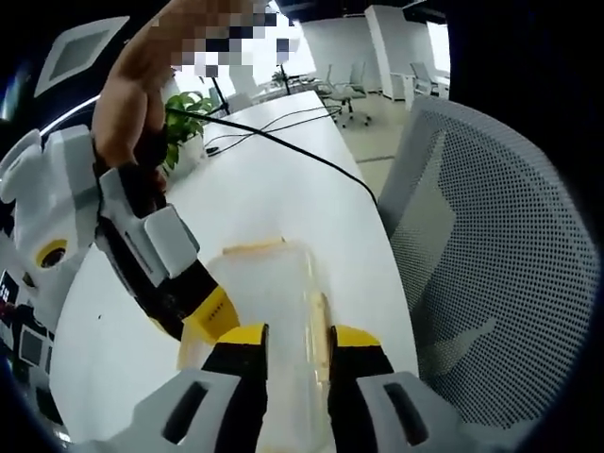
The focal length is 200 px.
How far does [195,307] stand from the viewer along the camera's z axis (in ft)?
0.322

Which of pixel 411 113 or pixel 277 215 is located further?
pixel 277 215

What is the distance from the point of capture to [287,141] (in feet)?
1.827

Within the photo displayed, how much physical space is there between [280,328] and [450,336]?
0.180m

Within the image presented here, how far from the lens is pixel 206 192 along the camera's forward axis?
45.8cm

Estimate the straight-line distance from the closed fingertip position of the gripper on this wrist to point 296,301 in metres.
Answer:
0.089

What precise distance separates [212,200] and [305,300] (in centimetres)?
32.6

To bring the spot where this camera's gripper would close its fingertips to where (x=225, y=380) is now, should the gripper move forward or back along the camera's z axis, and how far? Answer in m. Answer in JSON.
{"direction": "back", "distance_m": 0.072}

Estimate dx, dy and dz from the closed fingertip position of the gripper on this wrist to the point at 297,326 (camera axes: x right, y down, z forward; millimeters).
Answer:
(1, 45, 66)

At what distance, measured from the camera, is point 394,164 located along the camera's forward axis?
0.767ft

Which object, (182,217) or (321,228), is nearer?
(321,228)

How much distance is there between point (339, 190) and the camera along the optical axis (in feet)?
1.070

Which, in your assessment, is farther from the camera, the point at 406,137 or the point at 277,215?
the point at 277,215

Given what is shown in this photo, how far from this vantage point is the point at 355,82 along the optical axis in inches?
88.13

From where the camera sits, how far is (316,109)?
79.8cm

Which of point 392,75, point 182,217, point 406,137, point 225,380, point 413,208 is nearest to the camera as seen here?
point 225,380

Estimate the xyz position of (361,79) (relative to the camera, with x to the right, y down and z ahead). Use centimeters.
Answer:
(89.3, -218.4, 211.5)

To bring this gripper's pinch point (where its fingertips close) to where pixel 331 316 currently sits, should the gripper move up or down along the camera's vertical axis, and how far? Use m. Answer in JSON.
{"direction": "down", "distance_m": 0.034}

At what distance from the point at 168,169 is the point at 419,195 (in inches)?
30.10

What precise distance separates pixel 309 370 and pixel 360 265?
0.127 metres

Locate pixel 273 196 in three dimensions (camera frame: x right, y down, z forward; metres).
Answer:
(-0.047, -0.067, 0.360)

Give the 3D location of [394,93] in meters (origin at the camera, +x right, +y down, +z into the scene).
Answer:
(2.016, -2.961, 3.119)

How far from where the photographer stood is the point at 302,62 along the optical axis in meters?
2.915

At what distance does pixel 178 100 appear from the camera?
1.519ft

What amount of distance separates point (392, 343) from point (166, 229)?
7.83 inches

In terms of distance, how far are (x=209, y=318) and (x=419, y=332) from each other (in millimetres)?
222

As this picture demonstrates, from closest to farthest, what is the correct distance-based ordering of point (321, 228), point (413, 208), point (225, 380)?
point (225, 380) < point (413, 208) < point (321, 228)
